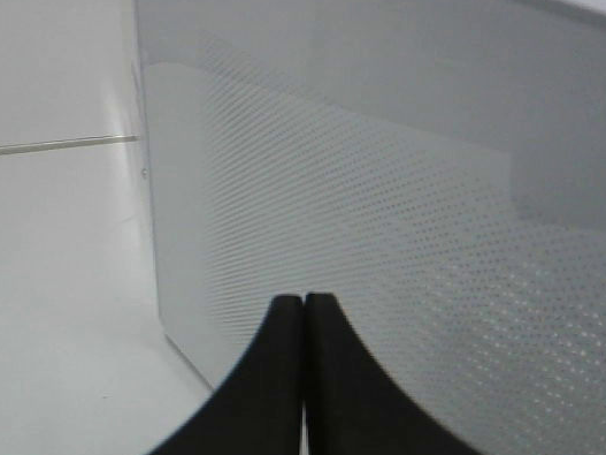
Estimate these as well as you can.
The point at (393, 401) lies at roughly 0.080 meters from the camera.
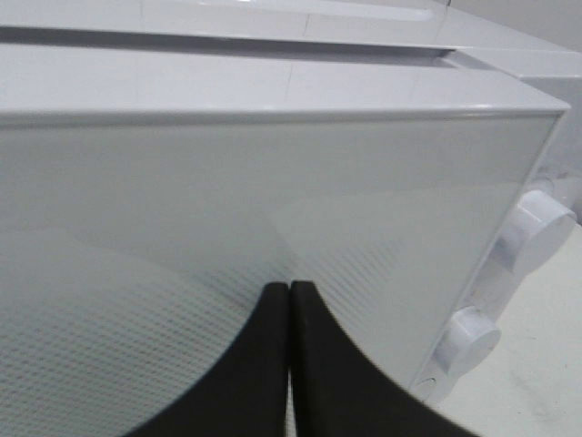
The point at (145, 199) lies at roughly 0.092 meters from the camera.
